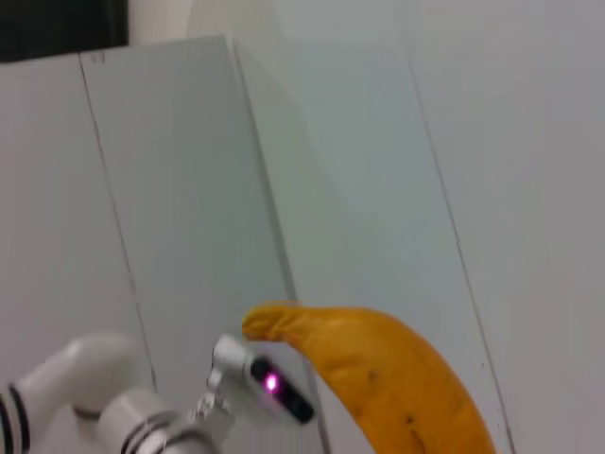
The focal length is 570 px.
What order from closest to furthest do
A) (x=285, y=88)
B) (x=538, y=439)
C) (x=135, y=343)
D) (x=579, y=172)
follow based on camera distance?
(x=579, y=172)
(x=538, y=439)
(x=285, y=88)
(x=135, y=343)

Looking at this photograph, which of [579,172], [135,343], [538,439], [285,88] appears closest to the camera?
[579,172]

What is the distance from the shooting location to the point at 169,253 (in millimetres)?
1413

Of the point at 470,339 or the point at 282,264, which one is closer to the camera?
the point at 470,339

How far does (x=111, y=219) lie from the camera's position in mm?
1398

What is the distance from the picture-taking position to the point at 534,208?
0.487 meters

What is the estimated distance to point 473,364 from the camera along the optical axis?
65.2 cm

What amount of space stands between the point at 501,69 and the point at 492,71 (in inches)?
0.49

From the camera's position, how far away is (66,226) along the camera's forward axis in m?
1.382

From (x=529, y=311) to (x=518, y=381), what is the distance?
8.9 centimetres

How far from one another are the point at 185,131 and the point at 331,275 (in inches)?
23.42

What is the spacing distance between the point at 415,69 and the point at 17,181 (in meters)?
1.113

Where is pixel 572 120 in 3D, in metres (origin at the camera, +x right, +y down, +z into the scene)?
(0.191, -0.079, 0.418)

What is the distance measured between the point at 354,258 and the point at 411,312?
0.189 metres

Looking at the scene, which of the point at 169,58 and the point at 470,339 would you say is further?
the point at 169,58

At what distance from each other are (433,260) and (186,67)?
993mm

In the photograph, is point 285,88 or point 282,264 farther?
point 282,264

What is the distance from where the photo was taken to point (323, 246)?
1.080 m

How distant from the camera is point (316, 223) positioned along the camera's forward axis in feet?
3.621

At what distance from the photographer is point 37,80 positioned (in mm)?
1392

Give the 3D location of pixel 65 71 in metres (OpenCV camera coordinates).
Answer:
(-0.590, -0.385, 1.405)

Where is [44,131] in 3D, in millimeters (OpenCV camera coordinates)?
(-632, -235, 1387)

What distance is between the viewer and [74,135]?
1397 millimetres
